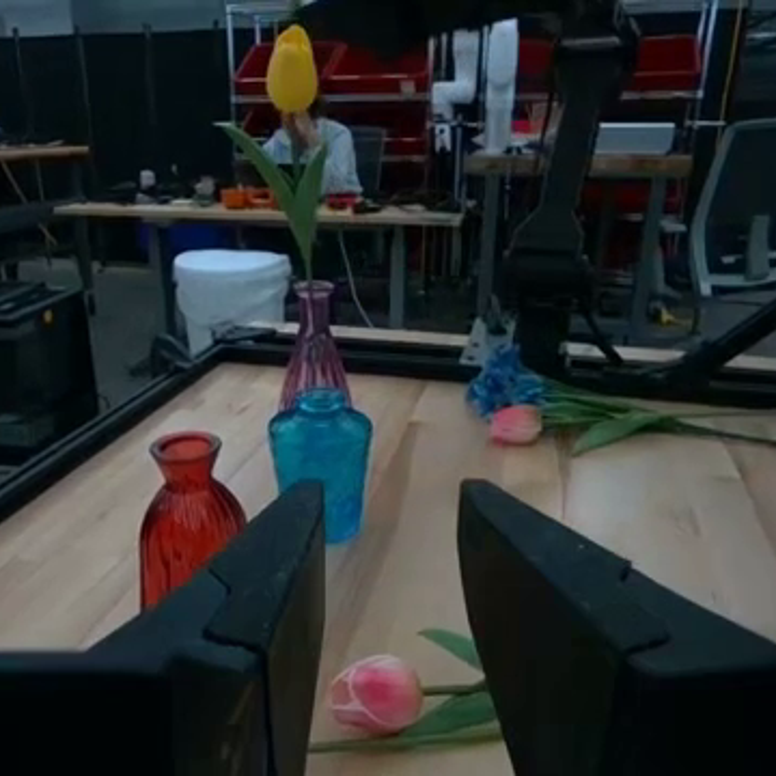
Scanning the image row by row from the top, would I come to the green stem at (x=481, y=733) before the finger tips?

nope

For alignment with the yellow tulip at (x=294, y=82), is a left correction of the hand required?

yep

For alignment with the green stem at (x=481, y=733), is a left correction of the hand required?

nope

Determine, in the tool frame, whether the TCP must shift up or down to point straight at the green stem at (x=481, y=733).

down

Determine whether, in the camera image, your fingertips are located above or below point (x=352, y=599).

above

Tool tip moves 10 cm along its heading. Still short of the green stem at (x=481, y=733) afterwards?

yep

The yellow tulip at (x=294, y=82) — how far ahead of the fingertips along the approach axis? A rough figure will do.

15 in

